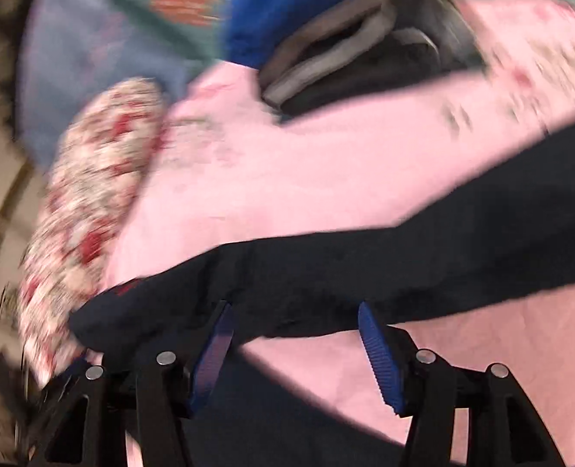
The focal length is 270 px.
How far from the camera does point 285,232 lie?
0.231m

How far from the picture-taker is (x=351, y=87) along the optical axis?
23.6 centimetres

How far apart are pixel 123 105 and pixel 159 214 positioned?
0.328 metres

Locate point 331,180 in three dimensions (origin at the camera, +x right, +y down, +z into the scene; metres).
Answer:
(0.038, -0.046, 0.226)

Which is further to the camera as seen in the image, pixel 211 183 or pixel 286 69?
pixel 211 183

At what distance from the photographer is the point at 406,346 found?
0.080 m

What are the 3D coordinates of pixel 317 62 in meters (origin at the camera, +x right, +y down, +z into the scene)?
(0.026, -0.161, 0.211)

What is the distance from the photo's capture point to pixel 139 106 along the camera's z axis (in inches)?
19.64

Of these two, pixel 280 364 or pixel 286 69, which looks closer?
pixel 280 364

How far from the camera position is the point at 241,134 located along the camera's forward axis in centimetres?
35.2

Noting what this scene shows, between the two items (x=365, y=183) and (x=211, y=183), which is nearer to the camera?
(x=365, y=183)

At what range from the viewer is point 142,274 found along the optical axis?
35.1 cm

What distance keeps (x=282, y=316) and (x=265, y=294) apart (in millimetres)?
21

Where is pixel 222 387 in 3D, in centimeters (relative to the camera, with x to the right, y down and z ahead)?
(-5.2, 12.0, 17.8)

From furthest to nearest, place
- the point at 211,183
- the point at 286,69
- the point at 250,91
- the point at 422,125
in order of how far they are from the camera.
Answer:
the point at 250,91
the point at 211,183
the point at 286,69
the point at 422,125

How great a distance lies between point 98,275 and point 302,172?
462mm

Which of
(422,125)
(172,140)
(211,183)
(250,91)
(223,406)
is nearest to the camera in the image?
(223,406)

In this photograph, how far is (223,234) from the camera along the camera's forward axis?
0.278 m

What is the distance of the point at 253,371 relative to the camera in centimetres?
17.7

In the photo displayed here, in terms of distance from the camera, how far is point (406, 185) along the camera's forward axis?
18.3 cm

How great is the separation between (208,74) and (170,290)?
48.4cm

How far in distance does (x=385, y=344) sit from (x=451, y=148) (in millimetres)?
167

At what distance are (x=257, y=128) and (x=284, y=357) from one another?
0.916ft
